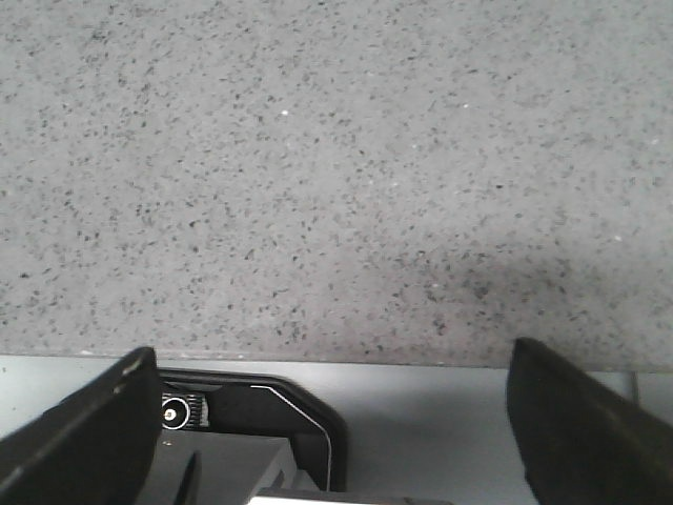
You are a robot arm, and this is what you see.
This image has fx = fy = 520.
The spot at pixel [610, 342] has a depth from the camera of 0.206 meters.
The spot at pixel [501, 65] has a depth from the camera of 0.235 meters.
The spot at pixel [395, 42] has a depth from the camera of 0.239 meters.
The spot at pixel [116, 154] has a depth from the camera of 0.229 meters.
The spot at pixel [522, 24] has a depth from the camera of 0.240 meters.
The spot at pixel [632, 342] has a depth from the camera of 0.206 meters.
